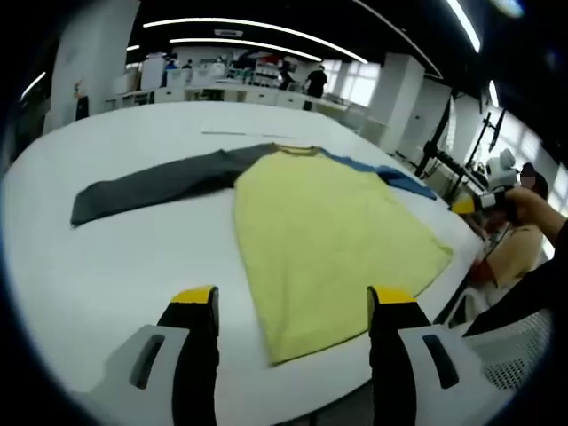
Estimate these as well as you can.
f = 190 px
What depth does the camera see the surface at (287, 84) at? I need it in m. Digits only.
3.733
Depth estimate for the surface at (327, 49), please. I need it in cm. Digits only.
435.0
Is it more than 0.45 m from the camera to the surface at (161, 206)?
no
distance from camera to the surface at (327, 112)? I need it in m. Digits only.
3.272
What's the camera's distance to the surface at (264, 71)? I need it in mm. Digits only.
4553
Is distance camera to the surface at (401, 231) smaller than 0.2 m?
no
